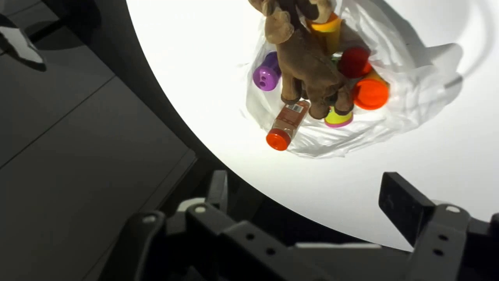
Operator: How far is it from the yellow tub located at x=328, y=35 over to the purple tub located at x=267, y=75?
Robot: I'd say 12.0 cm.
Operator: Give an estimate of the distance between the plush located at x=306, y=58 and the orange tub located at x=370, y=94.
Robot: roughly 12.2 cm
Operator: gripper aperture needed for the orange tub located at x=370, y=94?
Robot: It's about 5.2 cm across.
Operator: Distance from camera: which is greater, the red tub located at x=354, y=62 or the table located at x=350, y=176?
Robot: The table is more distant.
